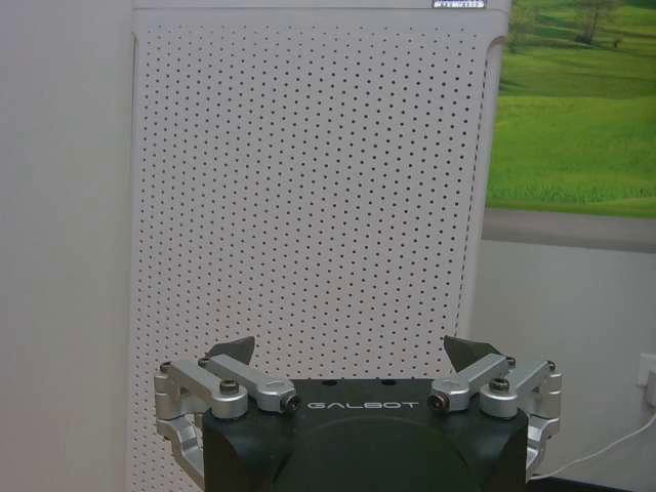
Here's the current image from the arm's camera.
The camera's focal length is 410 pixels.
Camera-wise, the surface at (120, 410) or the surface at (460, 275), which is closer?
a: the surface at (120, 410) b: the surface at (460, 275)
b
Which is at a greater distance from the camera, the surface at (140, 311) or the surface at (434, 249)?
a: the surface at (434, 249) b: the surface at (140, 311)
b
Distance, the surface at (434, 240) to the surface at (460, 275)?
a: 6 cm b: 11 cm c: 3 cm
a
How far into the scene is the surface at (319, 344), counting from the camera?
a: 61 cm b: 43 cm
a
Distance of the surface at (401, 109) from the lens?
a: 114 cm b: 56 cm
b
